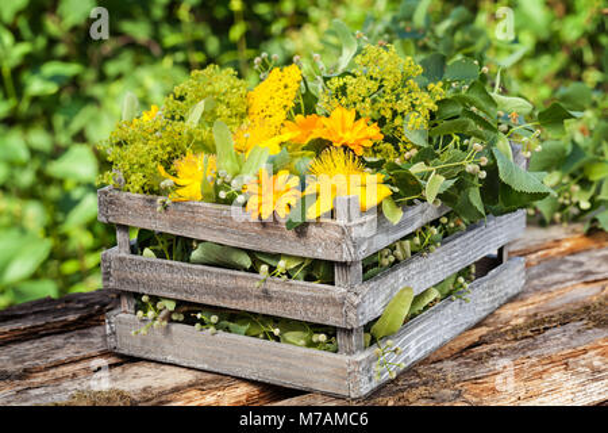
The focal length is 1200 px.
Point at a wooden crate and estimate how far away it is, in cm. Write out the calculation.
Location: (297, 294)
Edges: (107, 286), (520, 286)
Size in pixels = 520 - 107 = 413 px
Physical size ≈ 35.6 cm
Depth = focal length * physical size / size in pixels = 1200 * 35.6 / 413 = 103.4 cm
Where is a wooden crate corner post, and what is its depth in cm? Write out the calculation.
Location: (349, 278)
Edges: (346, 196), (350, 353)
Size in pixels = sqrt((350 - 346)^2 + (353 - 196)^2) = 157 px
Physical size ≈ 12.8 cm
Depth = focal length * physical size / size in pixels = 1200 * 12.8 / 157 = 97.8 cm
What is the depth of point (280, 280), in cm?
100.1
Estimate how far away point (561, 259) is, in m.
1.350
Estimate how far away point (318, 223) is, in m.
0.970
